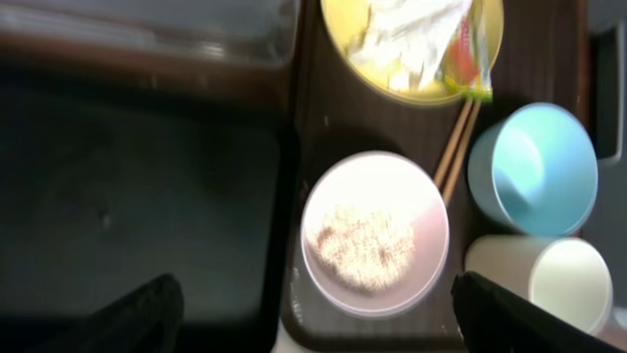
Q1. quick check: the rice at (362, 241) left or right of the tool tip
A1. Right.

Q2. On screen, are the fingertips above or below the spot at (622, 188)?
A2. Below.

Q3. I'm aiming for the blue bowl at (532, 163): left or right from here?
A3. Right.

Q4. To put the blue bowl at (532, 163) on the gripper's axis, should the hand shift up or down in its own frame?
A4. Down.

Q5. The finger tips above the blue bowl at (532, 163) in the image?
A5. No.

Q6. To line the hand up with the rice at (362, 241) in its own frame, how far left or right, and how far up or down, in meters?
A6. Right by 0.040 m, then down by 0.093 m.

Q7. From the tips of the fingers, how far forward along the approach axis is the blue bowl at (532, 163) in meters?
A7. 0.229 m.

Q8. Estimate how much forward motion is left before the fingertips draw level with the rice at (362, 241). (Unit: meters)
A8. 0.145 m.

